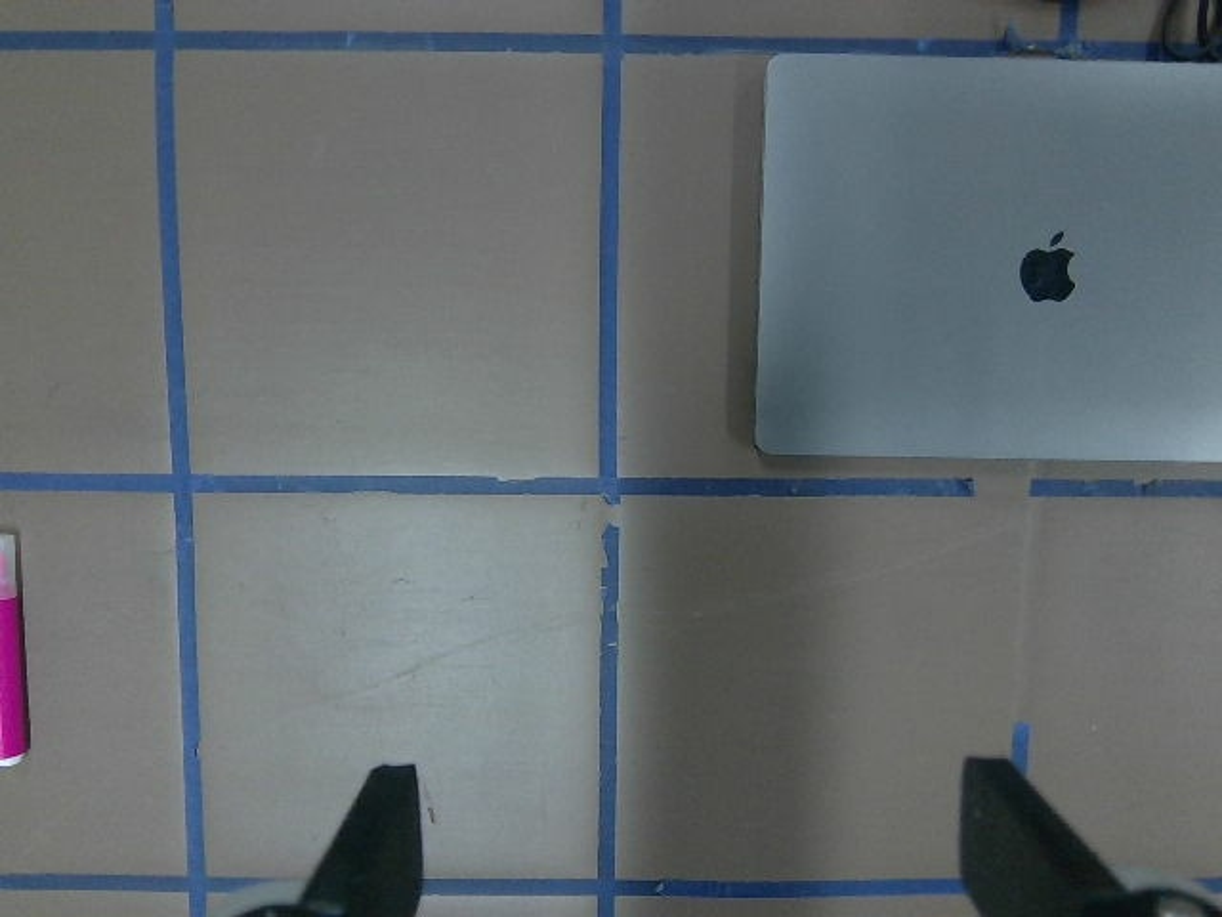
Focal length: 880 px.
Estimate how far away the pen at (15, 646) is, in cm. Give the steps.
Real span ≈ 13.3 cm
Edge pixels: (15, 533), (15, 765)
Apparent span = 765 − 533 = 232 px
Depth = focal length × real span / apparent span = 880 × 13.3 / 232 = 50.4 cm
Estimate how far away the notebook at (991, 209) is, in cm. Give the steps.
Real span ≈ 21.2 cm
Edge pixels: (987, 459), (994, 60)
Apparent span = √((994 − 987)² + (459 − 60)²) = 399 px
Depth = focal length × real span / apparent span = 880 × 21.2 / 399 = 46.8 cm
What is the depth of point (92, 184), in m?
0.472
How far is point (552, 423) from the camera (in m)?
0.489
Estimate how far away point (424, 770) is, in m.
0.511
